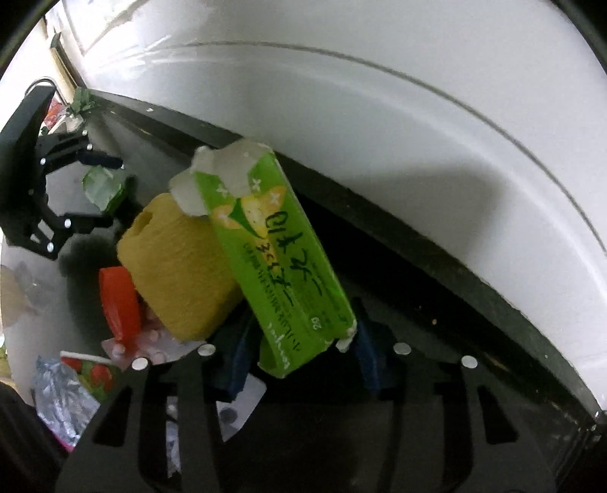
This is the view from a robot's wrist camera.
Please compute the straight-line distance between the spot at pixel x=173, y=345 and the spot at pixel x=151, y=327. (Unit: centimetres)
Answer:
2.1
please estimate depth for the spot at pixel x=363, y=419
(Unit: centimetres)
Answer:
11.1
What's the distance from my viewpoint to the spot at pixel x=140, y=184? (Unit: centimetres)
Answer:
19.0
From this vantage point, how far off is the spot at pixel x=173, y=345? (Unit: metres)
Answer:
0.128
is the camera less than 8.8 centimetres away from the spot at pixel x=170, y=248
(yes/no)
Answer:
No.
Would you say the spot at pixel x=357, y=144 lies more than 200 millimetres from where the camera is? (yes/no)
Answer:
No.
